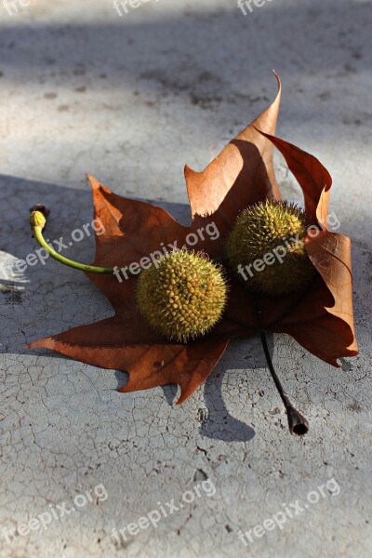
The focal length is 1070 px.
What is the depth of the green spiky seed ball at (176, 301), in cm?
34.8
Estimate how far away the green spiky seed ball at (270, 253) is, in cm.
35.9
